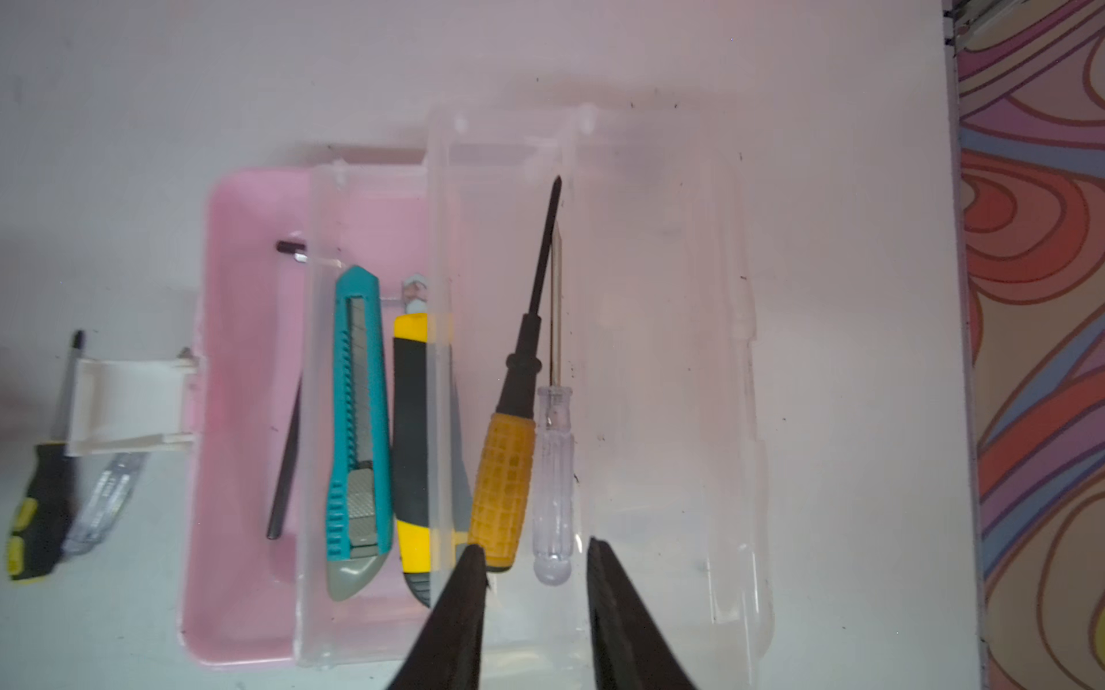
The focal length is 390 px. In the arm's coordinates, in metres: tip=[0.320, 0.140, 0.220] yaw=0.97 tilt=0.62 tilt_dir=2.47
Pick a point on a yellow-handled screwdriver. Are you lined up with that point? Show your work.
Yellow-handled screwdriver: pixel (504, 470)
Where the gripper would land if lowered vertically: (519, 505)
Offset right in the picture ≈ -0.006 m
Offset up in the picture ≈ 0.013 m
Picture right, in the arm's axes = (cos(yaw), sin(yaw)) = (cos(0.97), sin(0.97)) = (0.565, 0.825)
Picture up, in the arm's axes = (-sin(yaw), cos(yaw)) = (-0.825, 0.565)
Move = offset right × picture right + offset up × picture up = -0.006 × (0.565, 0.825) + 0.013 × (-0.825, 0.565) = (-0.014, 0.002) m
Target = tip + move = (0.320, 0.140) + (-0.014, 0.002) = (0.306, 0.142) m
Distance to move = √((-0.014)² + 0.002²) = 0.014 m
Lined up (within 0.02 m)? 0.014 < 0.02, so yes
